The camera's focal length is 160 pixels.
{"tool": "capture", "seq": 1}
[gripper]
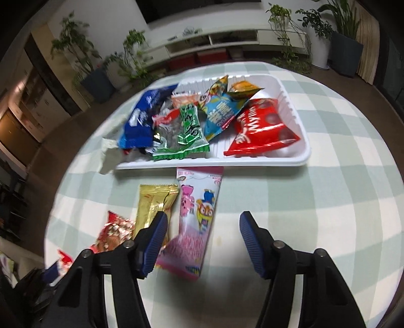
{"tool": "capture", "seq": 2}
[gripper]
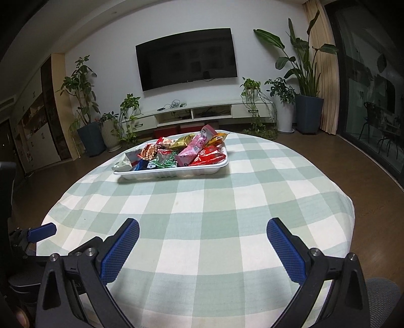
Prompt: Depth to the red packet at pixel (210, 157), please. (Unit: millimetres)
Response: About 312 mm.

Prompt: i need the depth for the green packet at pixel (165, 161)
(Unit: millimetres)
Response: The camera is 336 mm from the green packet at pixel (165, 161).

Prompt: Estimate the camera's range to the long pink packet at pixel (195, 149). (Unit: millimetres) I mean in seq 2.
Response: Somewhere near 337 mm.

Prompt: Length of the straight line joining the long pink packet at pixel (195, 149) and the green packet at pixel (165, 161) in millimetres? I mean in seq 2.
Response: 72 mm

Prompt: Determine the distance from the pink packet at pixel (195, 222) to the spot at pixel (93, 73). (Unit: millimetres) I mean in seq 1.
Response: approx 2284 mm

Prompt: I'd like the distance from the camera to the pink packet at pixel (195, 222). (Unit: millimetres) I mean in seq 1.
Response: Its depth is about 121 mm.

